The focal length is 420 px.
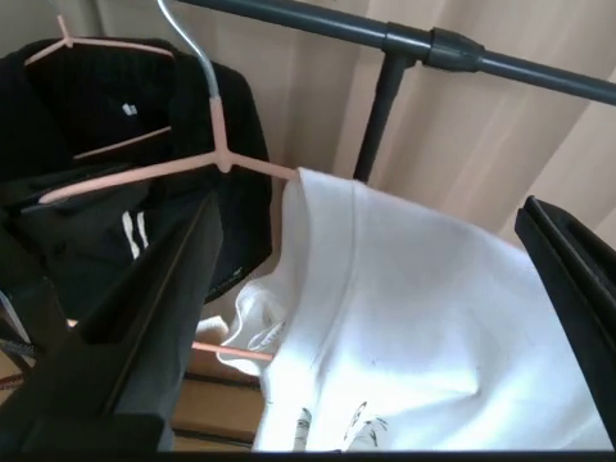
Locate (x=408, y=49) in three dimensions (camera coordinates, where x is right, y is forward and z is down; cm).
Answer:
(8.8, 35.7, -15.9)

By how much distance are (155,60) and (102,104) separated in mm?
82

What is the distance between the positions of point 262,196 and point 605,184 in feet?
2.070

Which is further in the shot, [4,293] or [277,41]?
[277,41]

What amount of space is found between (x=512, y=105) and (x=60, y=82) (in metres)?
0.628

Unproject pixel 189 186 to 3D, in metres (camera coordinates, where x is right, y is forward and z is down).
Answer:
(-0.161, 0.579, -0.061)

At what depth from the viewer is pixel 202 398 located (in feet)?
4.013

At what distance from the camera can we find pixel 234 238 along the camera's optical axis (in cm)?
72.6

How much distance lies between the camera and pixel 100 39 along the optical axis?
0.459 m

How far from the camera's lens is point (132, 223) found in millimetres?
549

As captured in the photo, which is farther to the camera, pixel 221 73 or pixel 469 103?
pixel 469 103

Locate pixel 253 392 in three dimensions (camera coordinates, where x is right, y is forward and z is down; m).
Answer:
(-0.161, 1.246, 0.475)

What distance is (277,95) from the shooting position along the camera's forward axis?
730 mm

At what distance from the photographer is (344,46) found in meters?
0.622

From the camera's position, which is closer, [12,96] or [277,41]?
[12,96]

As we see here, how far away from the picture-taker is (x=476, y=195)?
81.2 centimetres

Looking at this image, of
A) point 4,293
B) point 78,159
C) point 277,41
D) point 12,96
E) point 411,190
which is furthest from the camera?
point 411,190

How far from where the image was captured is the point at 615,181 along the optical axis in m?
0.725

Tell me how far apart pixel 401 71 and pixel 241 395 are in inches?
43.28

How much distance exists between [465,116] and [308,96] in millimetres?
269

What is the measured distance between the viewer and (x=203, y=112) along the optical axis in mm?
562

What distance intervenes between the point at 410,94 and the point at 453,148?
0.136 meters

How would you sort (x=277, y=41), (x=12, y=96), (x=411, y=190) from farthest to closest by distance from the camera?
(x=411, y=190)
(x=277, y=41)
(x=12, y=96)
